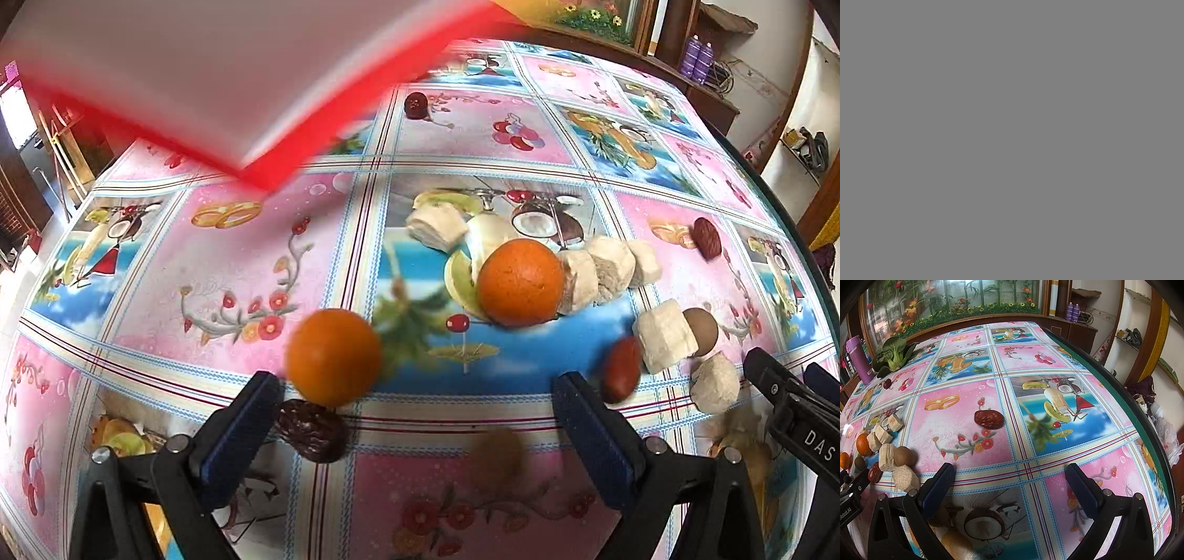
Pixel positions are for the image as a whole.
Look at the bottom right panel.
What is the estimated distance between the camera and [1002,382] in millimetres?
185

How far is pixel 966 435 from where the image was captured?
133 mm

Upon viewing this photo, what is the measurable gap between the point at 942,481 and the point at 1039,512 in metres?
0.08

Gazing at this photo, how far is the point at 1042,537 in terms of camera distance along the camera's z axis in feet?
0.25

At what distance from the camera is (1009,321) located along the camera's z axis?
90.2cm

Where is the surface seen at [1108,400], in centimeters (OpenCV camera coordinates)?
(16.2, -4.1, 17.1)

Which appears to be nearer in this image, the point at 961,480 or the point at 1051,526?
the point at 1051,526

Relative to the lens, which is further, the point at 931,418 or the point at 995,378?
the point at 995,378

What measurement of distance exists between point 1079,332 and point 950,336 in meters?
1.25

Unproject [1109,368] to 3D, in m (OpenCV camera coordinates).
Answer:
(0.910, -0.523, 0.879)

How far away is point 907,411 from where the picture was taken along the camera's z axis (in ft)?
0.50

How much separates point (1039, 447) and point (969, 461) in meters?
0.07

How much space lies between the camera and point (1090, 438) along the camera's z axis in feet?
0.43

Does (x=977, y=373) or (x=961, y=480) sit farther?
(x=977, y=373)

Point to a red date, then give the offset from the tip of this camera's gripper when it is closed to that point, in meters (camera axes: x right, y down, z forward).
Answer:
(988, 419), offset (-0.025, -0.043, 0.016)

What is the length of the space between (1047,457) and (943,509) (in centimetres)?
10.6

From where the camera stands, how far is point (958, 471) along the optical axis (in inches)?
4.33

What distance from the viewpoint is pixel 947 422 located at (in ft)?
0.47
